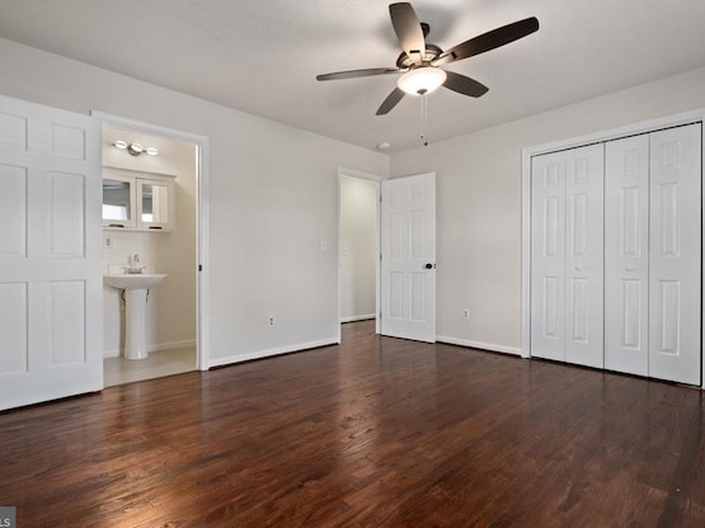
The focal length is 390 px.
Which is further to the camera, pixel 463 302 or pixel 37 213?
pixel 463 302

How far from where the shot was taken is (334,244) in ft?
16.4

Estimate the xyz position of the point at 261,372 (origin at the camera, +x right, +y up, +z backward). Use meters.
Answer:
(-0.88, -1.03, -3.72)

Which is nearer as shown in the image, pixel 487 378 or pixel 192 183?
pixel 487 378

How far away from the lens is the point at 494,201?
4628mm

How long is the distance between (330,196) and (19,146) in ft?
10.1

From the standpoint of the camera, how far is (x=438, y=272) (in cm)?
513

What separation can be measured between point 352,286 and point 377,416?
4451 millimetres

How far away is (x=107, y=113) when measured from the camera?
3.14 metres

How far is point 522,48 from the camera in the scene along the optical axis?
9.55ft

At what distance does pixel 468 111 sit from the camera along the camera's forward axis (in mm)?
4091

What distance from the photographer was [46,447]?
2.14 m

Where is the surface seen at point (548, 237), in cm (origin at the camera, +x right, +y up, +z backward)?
(203, 27, -423)

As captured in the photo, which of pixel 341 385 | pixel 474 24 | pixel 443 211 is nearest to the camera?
pixel 474 24

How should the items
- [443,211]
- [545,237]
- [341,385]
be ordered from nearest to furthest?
[341,385] < [545,237] < [443,211]

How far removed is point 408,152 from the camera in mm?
5467

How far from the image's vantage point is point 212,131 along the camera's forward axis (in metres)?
3.82

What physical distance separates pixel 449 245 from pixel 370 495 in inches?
145

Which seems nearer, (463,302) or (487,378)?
(487,378)

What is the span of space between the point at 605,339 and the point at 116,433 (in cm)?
415

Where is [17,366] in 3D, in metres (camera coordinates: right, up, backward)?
(-2.36, -0.72, -2.67)

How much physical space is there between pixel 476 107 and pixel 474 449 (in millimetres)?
3196

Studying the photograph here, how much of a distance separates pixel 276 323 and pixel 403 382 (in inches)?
65.0
